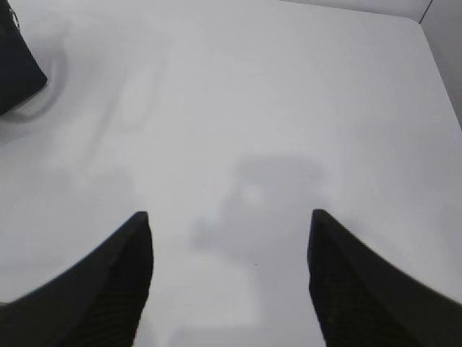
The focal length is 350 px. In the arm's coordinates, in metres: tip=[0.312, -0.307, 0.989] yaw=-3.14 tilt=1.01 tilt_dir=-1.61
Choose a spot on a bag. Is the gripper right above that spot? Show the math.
Bag: at (15, 65)
Going straight down, the gripper lands at: (207, 333)
Offset right in the image ≈ -0.233 m
Offset up in the image ≈ 0.282 m
Image right, in the arm's axes = (cos(yaw), sin(yaw)) = (cos(-3.14), sin(-3.14)) = (-1.000, -0.002)
Image up, in the arm's axes = (-sin(yaw), cos(yaw)) = (0.002, -1.000)
Move = offset right × image right + offset up × image up = -0.233 × (-1.000, -0.002) + 0.282 × (0.002, -1.000) = (0.234, -0.282) m
Goal = tip + move = (0.312, -0.307) + (0.234, -0.282) = (0.546, -0.589) m
Distance to move = √(0.234² + (-0.282)²) = 0.366 m
Lined up (within 0.02 m)? 0.366 ≥ 0.02, so no
